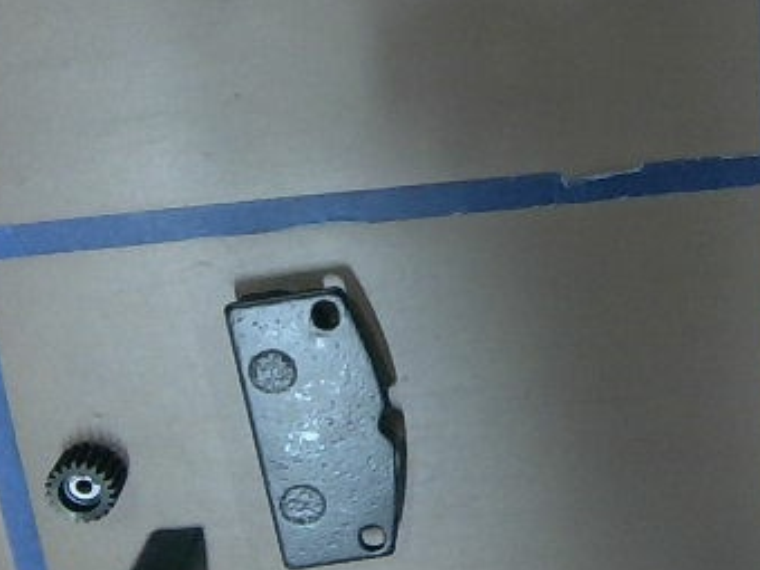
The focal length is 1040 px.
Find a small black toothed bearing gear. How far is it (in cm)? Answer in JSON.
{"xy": [90, 470], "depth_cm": 30.9}
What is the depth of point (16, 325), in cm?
30.8
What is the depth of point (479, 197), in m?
0.297
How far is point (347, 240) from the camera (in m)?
0.300
